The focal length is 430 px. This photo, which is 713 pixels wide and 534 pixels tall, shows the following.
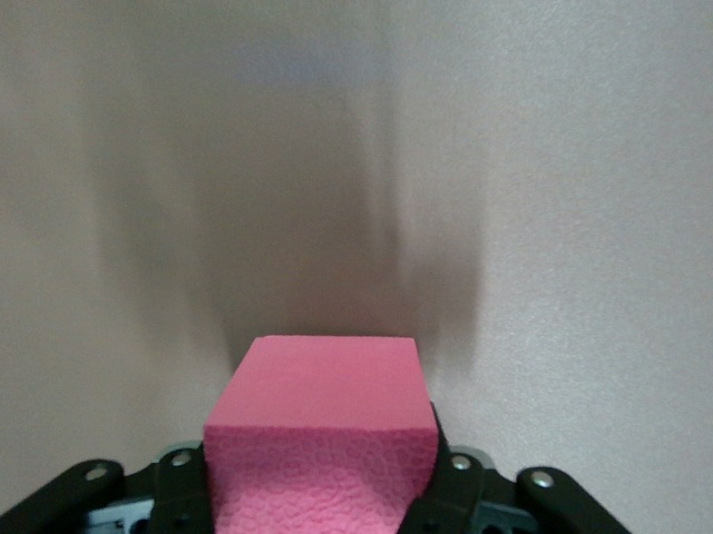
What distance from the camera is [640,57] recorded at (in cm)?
13.3

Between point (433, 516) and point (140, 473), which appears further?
point (140, 473)

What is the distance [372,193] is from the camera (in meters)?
0.154

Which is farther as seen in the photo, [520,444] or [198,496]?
[520,444]

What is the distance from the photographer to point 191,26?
0.496 feet

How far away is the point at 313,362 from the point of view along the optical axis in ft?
0.479

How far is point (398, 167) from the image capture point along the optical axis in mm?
151

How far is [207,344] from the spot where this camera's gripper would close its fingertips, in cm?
6.2

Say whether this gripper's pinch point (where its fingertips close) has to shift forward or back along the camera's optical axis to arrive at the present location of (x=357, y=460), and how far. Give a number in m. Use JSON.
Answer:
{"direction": "back", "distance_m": 0.054}

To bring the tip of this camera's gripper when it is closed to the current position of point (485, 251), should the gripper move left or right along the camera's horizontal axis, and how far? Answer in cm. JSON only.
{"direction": "right", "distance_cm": 5.4}

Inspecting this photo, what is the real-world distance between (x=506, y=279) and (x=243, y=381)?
9.5cm

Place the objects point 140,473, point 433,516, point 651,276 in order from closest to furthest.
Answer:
point 433,516
point 140,473
point 651,276

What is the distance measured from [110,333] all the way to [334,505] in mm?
126

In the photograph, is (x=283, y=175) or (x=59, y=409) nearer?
(x=283, y=175)

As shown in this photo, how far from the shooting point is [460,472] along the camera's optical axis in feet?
0.361

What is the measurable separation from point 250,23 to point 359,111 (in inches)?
1.91

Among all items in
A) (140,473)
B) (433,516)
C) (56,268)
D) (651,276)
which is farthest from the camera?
(56,268)

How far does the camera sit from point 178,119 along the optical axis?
0.520 ft

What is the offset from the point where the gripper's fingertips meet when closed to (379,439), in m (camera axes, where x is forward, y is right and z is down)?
(-0.055, 0.015, -0.019)

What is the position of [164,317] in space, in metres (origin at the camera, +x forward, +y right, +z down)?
(0.176, -0.080, 0.019)

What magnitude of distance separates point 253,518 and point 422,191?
11.3 centimetres

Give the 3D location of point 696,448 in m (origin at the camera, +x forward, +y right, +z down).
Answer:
(0.155, 0.122, 0.064)

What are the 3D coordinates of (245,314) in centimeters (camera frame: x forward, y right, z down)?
(17.1, -4.5, 1.7)

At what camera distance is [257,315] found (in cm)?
17.0

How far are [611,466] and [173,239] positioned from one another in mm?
189

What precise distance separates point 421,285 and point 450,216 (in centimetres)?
2.7

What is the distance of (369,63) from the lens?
14.5cm
